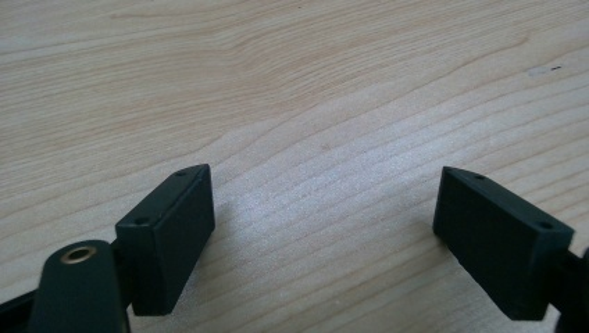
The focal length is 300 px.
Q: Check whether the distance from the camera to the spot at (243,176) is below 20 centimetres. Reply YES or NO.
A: YES.
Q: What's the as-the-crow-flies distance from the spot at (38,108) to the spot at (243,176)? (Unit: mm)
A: They're about 101 millimetres apart.
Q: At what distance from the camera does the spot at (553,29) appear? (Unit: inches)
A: About 6.2 inches.
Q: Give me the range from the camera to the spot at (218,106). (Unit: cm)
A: Roughly 13.5 centimetres from the viewpoint.
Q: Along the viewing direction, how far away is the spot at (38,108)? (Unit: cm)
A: Close to 13.5 centimetres.
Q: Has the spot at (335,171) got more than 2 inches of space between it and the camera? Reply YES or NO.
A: YES.
